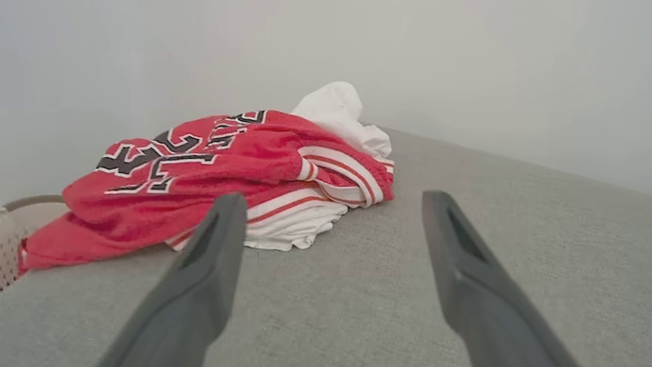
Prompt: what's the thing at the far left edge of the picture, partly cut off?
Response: a pale basket with holes

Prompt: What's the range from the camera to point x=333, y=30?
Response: ~65.8 cm

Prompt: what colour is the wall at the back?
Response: it's a pale grey-white.

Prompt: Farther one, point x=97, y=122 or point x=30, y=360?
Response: point x=97, y=122

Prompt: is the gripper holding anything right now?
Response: no, its fingers are open with nothing between them.

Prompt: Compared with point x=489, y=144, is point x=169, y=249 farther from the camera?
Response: no

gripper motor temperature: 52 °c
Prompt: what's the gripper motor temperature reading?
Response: the gripper motor is at 52 °c.

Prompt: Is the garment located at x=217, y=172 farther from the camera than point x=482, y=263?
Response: yes

